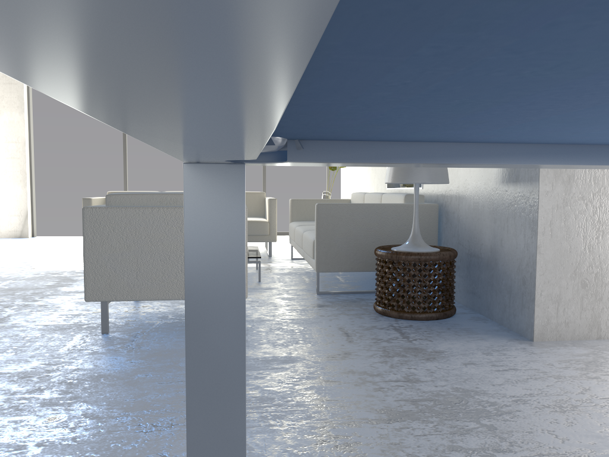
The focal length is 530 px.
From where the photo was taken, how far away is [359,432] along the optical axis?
1471 millimetres

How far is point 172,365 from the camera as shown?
202 centimetres

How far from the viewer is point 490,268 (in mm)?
2773

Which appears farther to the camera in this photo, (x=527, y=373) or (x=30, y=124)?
(x=30, y=124)

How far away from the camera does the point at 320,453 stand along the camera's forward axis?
135 cm

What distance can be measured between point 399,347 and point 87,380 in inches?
49.2

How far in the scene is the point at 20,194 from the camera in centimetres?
725

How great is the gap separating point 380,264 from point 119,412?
5.43 feet

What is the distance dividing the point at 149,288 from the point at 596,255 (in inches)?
80.4

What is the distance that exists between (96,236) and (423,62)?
2314mm

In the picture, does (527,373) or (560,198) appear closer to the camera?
(527,373)

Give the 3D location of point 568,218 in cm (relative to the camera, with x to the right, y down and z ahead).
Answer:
(117, -4, 234)

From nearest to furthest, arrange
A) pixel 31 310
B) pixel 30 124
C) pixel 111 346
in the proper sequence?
pixel 111 346, pixel 31 310, pixel 30 124

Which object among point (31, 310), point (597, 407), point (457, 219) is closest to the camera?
point (597, 407)

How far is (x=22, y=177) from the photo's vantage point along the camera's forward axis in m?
7.24

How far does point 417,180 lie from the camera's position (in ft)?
8.98

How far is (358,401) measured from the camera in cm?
168

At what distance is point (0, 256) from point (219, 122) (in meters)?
5.80

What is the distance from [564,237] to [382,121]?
80.2 inches

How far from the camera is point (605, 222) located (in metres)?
2.37

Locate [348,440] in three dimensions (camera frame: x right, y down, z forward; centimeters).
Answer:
(12, 57, 142)

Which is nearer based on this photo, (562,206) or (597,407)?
(597,407)

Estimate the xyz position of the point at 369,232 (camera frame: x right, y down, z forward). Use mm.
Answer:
(416, 29, 3370)
